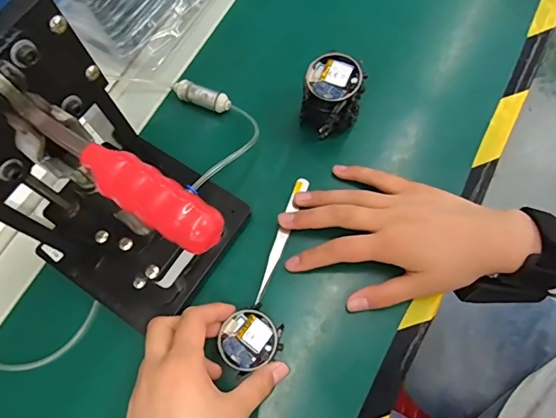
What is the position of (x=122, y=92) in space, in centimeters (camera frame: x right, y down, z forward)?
(-15.2, -11.4, 44.0)

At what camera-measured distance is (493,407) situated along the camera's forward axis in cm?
47.7

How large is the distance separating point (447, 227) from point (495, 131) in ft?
0.40

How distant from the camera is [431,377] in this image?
542 millimetres

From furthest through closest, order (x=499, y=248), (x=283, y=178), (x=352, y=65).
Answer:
(x=283, y=178) → (x=352, y=65) → (x=499, y=248)

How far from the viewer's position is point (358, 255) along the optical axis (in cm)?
34.7

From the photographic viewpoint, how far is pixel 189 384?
0.28 m

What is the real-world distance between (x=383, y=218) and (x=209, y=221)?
0.21 meters

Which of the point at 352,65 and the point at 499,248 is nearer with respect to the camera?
the point at 499,248

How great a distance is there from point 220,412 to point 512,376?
0.36 m

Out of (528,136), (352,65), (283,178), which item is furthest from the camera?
(528,136)

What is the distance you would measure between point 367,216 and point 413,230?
0.04m

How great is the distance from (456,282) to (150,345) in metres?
0.23

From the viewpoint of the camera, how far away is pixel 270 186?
0.40 meters

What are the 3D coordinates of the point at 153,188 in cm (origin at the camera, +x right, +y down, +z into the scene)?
(-4.6, -0.8, 16.7)

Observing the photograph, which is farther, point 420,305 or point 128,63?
point 128,63

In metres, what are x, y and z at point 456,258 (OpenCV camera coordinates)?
(0.133, 0.037, 0.335)

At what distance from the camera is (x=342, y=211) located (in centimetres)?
35.5

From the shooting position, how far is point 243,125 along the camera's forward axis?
1.396 ft

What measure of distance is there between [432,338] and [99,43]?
472 millimetres

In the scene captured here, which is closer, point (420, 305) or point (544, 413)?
point (420, 305)

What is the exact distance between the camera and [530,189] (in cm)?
118.7

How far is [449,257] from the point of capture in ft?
1.10
